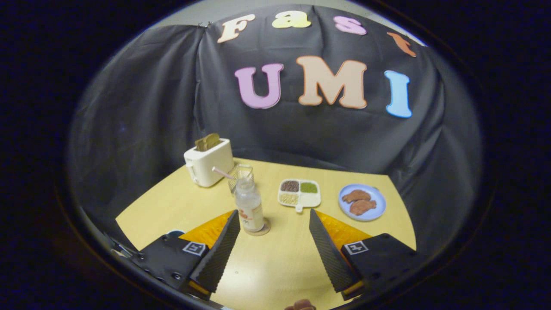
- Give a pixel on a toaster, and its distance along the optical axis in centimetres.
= x=208, y=163, 50.6 centimeters
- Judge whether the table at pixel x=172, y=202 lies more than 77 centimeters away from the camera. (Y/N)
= N
